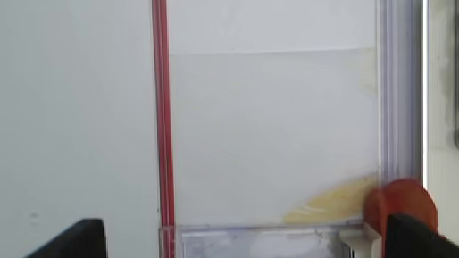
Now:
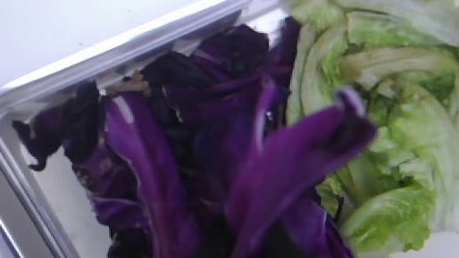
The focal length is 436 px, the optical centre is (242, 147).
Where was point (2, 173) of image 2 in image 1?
[419, 5]
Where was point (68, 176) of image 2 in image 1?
[446, 25]
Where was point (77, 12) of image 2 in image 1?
out of view
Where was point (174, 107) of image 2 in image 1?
out of view
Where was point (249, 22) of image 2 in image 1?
out of view
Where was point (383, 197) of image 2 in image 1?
out of view
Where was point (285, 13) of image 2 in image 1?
out of view
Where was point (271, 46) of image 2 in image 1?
out of view
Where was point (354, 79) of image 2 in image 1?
out of view
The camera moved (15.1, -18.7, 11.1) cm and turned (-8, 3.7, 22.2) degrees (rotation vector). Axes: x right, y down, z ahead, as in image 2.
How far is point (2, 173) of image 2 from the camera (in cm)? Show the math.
Match in image 1: (419, 5)
Lens distortion: small
Without the rotation = (419, 5) rotated by (8, -3.7, -22.2) degrees = (317, -116)
Disparity in x = 317 - 2 = 315 px
Pixels from centre = 317 - 242 = 75 px
Depth = (focal length * move right - pixels from centre * move ahead) / disparity = (436 * 15.1 - 75 * 11.1) / 315 = (6583.6 - 832.5) / 315 = 5751.1 / 315 = 18.3 cm
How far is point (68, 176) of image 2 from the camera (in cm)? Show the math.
Match in image 1: (446, 25)
Lens distortion: small
Without the rotation = (446, 25) rotated by (8, -3.7, -22.2) degrees = (350, -105)
Disparity in x = 350 - 68 = 282 px
Pixels from centre = 350 - 242 = 108 px
Depth = (focal length * move right - pixels from centre * move ahead) / disparity = (436 * 15.1 - 108 * 11.1) / 282 = (6583.6 - 1198.8) / 282 = 5384.8 / 282 = 19.1 cm
